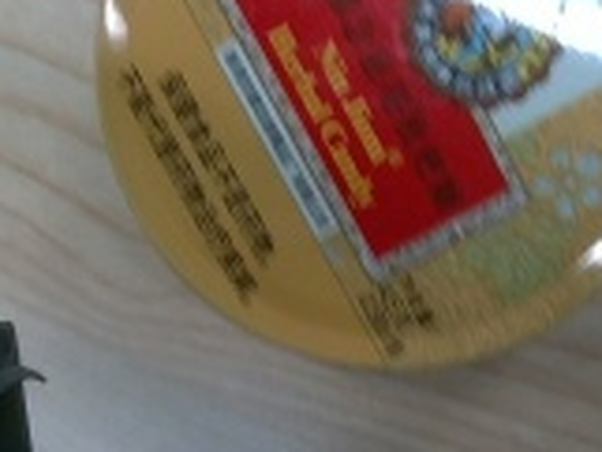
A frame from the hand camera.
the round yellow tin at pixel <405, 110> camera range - 94 millimeters
